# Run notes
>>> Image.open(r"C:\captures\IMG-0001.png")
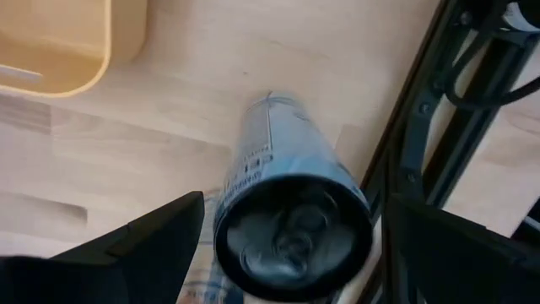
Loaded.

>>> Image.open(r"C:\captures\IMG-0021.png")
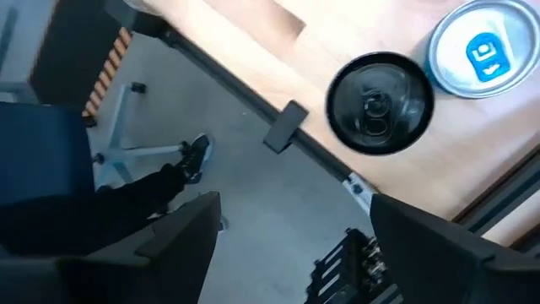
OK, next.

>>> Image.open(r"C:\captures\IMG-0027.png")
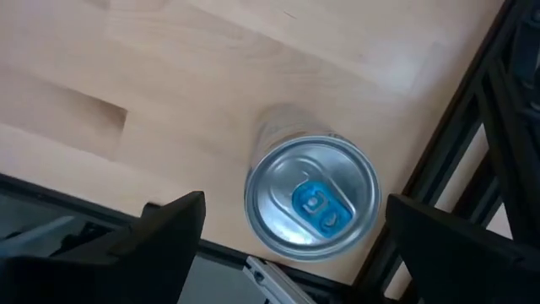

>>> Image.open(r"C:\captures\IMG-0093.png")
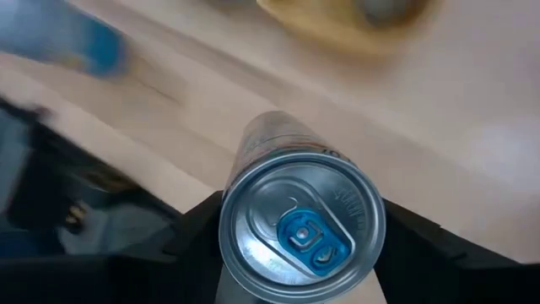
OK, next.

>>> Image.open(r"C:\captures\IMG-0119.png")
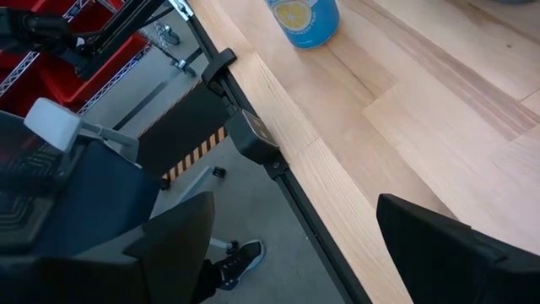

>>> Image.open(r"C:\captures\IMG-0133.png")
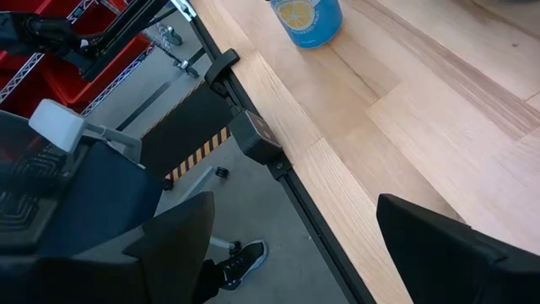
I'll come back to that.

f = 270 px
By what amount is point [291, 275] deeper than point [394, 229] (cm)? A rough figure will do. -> 99
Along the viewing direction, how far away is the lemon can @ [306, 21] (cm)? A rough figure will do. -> 29
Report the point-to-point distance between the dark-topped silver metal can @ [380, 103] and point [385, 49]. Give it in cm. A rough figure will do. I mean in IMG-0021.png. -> 16
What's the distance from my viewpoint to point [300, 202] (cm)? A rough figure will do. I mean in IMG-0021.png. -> 119
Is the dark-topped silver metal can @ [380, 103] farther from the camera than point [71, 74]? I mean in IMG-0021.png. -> no
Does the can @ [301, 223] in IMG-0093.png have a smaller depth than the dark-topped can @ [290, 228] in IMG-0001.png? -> yes
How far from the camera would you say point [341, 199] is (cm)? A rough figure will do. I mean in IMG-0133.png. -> 26
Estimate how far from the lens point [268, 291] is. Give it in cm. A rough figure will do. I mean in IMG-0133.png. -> 111
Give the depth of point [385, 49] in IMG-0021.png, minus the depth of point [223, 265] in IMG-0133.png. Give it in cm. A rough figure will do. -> -86
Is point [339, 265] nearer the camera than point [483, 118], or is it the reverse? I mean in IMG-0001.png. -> point [339, 265]
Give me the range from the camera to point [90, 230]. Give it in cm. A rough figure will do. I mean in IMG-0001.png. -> 27
